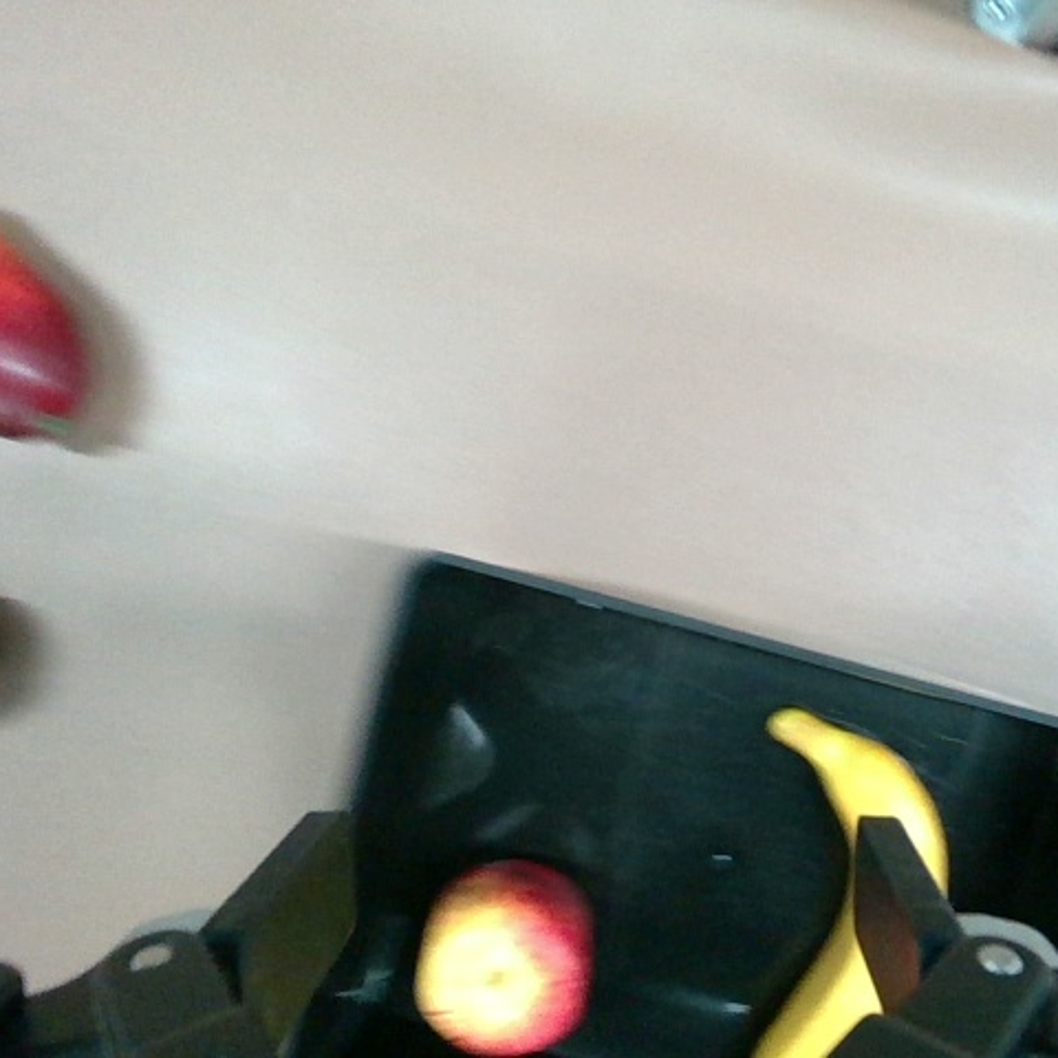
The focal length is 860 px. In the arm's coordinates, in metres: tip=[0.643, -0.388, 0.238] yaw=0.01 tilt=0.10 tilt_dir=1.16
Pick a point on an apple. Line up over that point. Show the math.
Apple: pixel (505, 957)
Spot straight below the gripper: (616, 671)
Offset right in the image: about -0.045 m
Offset up in the image: about -0.107 m
Image right, in the arm's axes = (cos(yaw), sin(yaw)) = (cos(0.01), sin(0.01)) = (1.000, 0.010)
Image up, in the arm's axes = (-sin(yaw), cos(yaw)) = (-0.010, 1.000)
Move = offset right * image right + offset up * image up = -0.045 * (1.000, 0.010) + (-0.107) * (-0.010, 1.000) = (-0.044, -0.107) m
New position = tip + move = (0.643, -0.388) + (-0.044, -0.107) = (0.599, -0.495) m
Length of the move = sqrt((-0.044)^2 + (-0.107)^2) = 0.116 m
Lined up before moving (within 0.02 m)? 0.116 >= 0.02, so no
